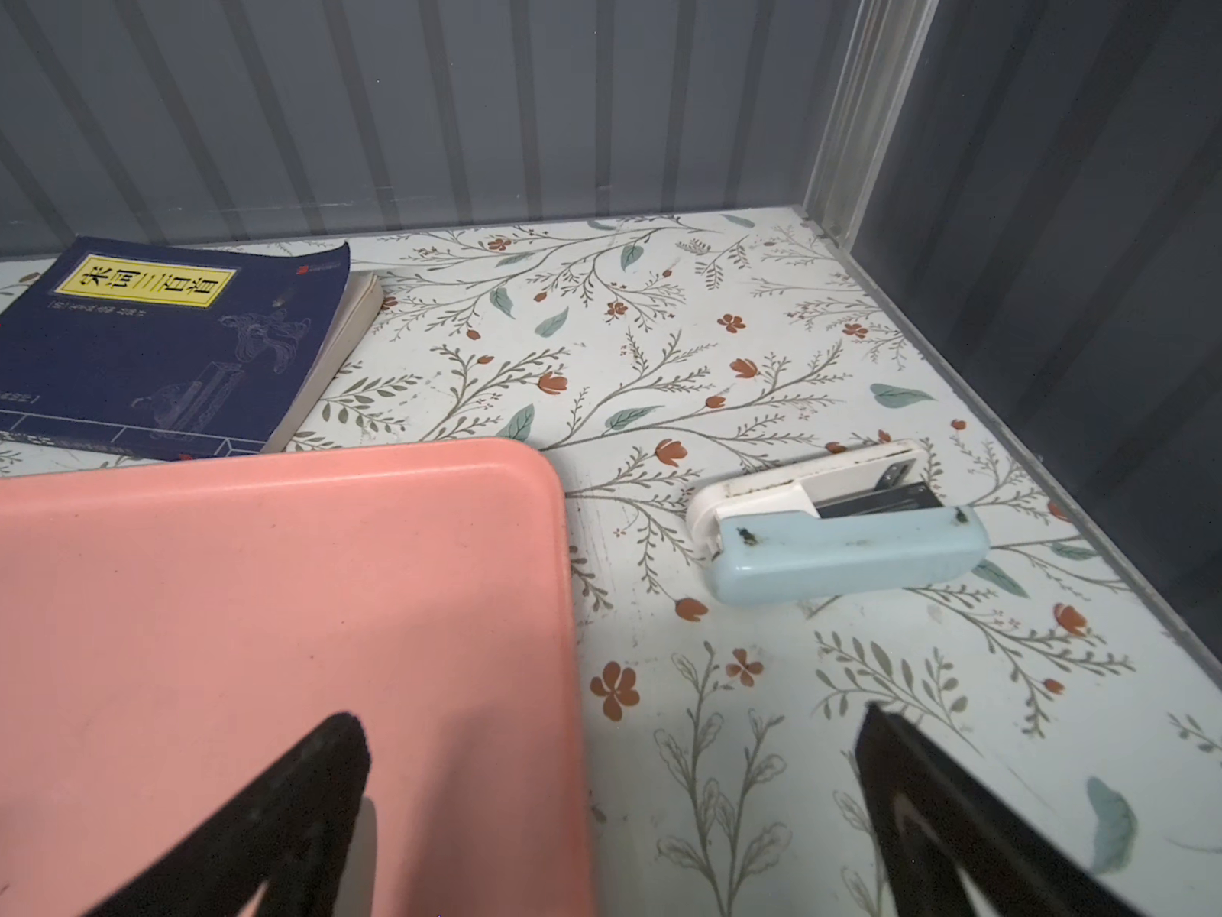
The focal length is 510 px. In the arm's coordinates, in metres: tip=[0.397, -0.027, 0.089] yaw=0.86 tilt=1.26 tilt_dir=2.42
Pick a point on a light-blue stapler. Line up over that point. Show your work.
Light-blue stapler: pixel (832, 533)
Going straight down, the gripper lands at: (614, 838)
Gap right in the picture ≈ 0.075 m
Gap up in the picture ≈ 0.079 m
Picture right, in the arm's axes = (cos(yaw), sin(yaw)) = (cos(0.86), sin(0.86)) = (0.652, 0.758)
Picture up, in the arm's axes = (-sin(yaw), cos(yaw)) = (-0.758, 0.652)
Move = gap right × picture right + gap up × picture up = 0.075 × (0.652, 0.758) + 0.079 × (-0.758, 0.652) = (-0.011, 0.108) m
Target = tip + move = (0.397, -0.027) + (-0.011, 0.108) = (0.386, 0.081) m
Distance to move = √((-0.011)² + 0.108²) = 0.109 m
Lined up already (within 0.02 m)? 0.109 ≥ 0.02, so no
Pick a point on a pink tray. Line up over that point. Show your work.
Pink tray: pixel (229, 594)
Going straight down, the gripper lands at: (614, 838)
Gap right in the picture ≈ -0.141 m
Gap up in the picture ≈ 0.066 m
Picture right, in the arm's axes = (cos(yaw), sin(yaw)) = (cos(0.86), sin(0.86)) = (0.652, 0.758)
Picture up, in the arm's axes = (-sin(yaw), cos(yaw)) = (-0.758, 0.652)
Move = gap right × picture right + gap up × picture up = -0.141 × (0.652, 0.758) + 0.066 × (-0.758, 0.652) = (-0.142, -0.064) m
Target = tip + move = (0.397, -0.027) + (-0.142, -0.064) = (0.255, -0.091) m
Distance to move = √((-0.142)² + (-0.064)²) = 0.156 m
Lined up already (within 0.02 m)? 0.156 ≥ 0.02, so no
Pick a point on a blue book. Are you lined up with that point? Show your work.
Blue book: pixel (141, 341)
Going straight down, the gripper lands at: (614, 838)
Gap right in the picture ≈ -0.245 m
Gap up in the picture ≈ 0.189 m
Picture right, in the arm's axes = (cos(yaw), sin(yaw)) = (cos(0.86), sin(0.86)) = (0.652, 0.758)
Picture up, in the arm's axes = (-sin(yaw), cos(yaw)) = (-0.758, 0.652)
Move = gap right × picture right + gap up × picture up = -0.245 × (0.652, 0.758) + 0.189 × (-0.758, 0.652) = (-0.303, -0.062) m
Target = tip + move = (0.397, -0.027) + (-0.303, -0.062) = (0.094, -0.089) m
Distance to move = √((-0.303)² + (-0.062)²) = 0.309 m
Lined up (within 0.02 m)? 0.309 ≥ 0.02, so no
